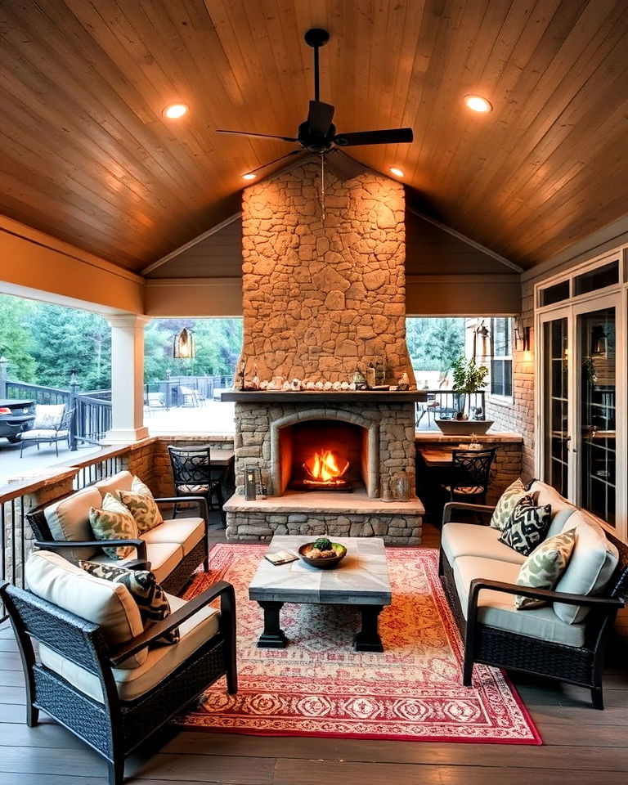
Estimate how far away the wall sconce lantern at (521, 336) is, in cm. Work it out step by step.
Edges: (521, 326), (521, 351)
True size ≈ 34.2 cm
Size in the image = 351 - 326 = 25 px
Focal length ≈ 500 px
Depth = focal length × true size / size in the image = 500 × 34.2 / 25 = 684.0 cm
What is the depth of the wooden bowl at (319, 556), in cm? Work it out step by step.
Edges: (298, 552), (346, 553)
True size ≈ 33.7 cm
Size in the image = √((346 - 298)² + (553 - 552)²) = 48 px
Depth = focal length × true size / size in the image = 500 × 33.7 / 48 = 351.0 cm
